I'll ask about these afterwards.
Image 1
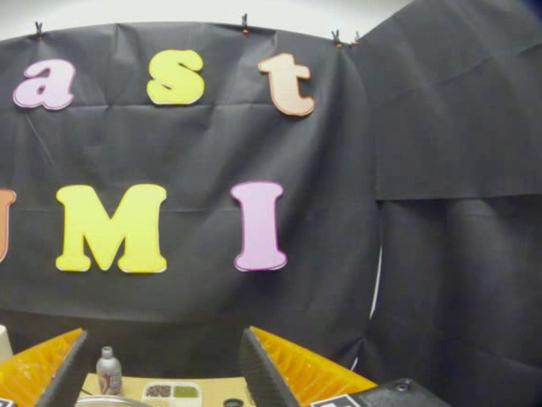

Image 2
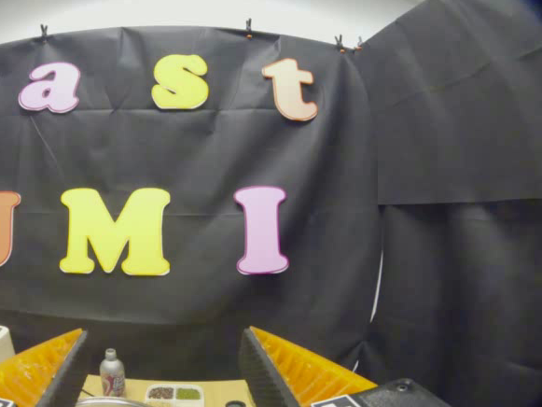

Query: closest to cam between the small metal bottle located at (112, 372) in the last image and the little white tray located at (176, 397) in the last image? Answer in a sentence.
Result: The closer one is the small metal bottle.
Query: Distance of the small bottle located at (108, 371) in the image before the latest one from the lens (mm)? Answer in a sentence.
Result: The small bottle located at (108, 371) in the image before the latest one sits about 537 mm away.
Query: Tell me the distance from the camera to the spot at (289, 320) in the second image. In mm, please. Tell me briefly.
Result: Looks like 944 mm.
